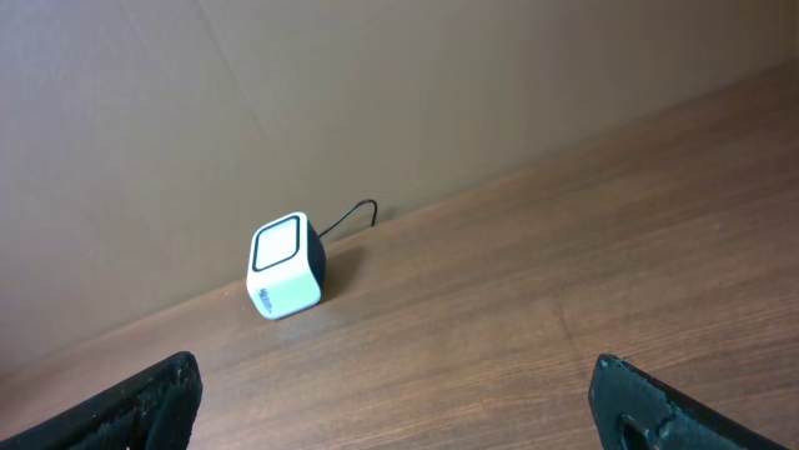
**Question:** For a 4 cm opening, is the white barcode scanner narrow enough?
**Answer:** no

